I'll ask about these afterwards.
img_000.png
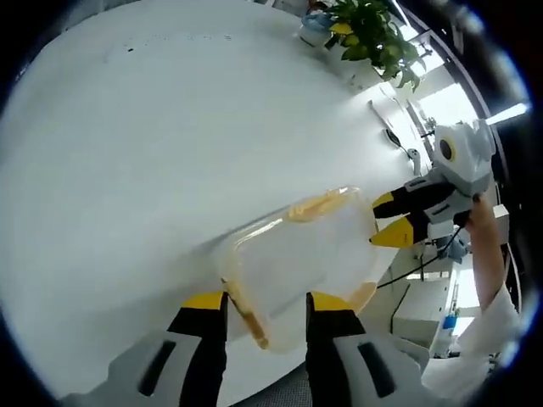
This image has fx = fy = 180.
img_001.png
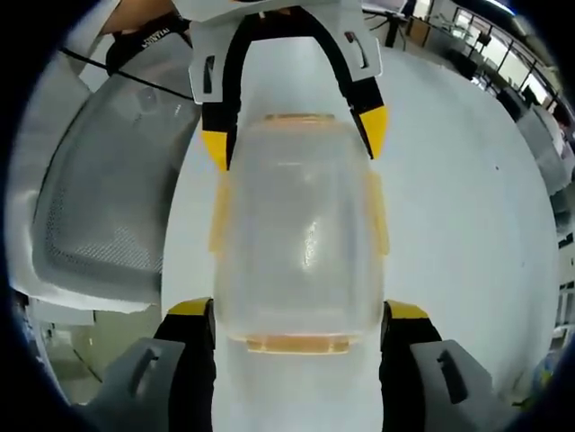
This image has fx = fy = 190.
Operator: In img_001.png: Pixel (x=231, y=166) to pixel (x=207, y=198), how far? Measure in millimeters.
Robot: 66
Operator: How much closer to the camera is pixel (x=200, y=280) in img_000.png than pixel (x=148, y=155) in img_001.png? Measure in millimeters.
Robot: 58
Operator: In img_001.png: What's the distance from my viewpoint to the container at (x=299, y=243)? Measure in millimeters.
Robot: 165
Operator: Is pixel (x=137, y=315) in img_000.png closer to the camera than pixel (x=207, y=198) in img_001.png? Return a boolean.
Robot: True
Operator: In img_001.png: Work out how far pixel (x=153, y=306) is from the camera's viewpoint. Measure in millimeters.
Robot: 164
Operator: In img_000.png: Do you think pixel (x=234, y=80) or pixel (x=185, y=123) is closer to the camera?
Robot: pixel (x=185, y=123)
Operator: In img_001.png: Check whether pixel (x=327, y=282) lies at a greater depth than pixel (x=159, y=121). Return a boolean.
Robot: False
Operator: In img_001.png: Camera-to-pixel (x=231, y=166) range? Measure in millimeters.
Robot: 163
